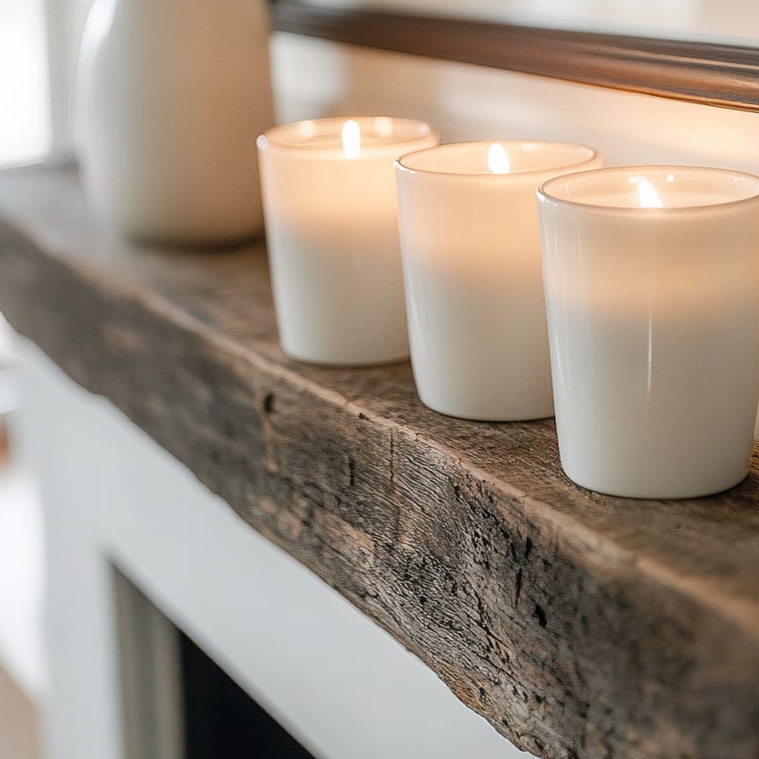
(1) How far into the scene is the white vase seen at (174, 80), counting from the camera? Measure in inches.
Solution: 34.7
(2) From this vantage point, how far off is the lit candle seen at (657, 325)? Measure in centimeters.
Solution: 59.5
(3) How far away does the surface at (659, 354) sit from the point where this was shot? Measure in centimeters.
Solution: 59.8
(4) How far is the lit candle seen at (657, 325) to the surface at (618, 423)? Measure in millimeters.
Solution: 37
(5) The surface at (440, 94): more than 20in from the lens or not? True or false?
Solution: True
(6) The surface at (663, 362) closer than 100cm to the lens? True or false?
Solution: True
